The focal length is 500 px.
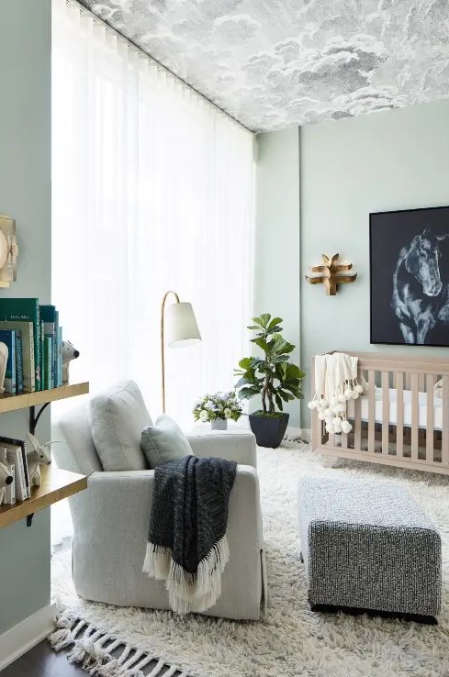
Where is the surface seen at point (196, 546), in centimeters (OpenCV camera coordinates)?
(-10, 73, 176)

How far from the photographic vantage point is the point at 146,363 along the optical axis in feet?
10.2

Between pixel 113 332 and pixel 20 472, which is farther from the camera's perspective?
pixel 113 332

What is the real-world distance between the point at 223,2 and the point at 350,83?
1.33 metres

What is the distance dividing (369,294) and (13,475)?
10.9 ft

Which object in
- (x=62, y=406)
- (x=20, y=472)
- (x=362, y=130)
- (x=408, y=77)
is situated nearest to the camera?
(x=20, y=472)

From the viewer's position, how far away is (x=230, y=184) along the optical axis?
4154 millimetres

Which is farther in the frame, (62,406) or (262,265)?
(262,265)

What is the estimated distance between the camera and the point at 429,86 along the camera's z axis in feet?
11.6

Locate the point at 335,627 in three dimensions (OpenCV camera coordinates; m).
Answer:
(0.41, 1.06, 1.84)

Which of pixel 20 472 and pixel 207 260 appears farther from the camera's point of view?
pixel 207 260

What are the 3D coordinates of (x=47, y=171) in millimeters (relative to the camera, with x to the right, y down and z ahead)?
(-655, -620, 1824)

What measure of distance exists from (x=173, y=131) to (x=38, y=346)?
2.30 m

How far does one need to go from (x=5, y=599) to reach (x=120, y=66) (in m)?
2.67

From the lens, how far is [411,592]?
6.07 feet

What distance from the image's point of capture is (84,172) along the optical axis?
99.9 inches

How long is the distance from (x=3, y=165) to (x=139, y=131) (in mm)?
1492

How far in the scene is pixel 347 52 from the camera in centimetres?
300

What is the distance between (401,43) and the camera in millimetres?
2891

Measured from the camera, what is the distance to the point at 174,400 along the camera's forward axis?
3456 mm

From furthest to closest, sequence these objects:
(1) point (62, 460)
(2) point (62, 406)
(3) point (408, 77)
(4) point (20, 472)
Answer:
(3) point (408, 77) > (2) point (62, 406) > (1) point (62, 460) > (4) point (20, 472)

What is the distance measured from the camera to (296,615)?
1.91 meters

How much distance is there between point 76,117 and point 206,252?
152cm
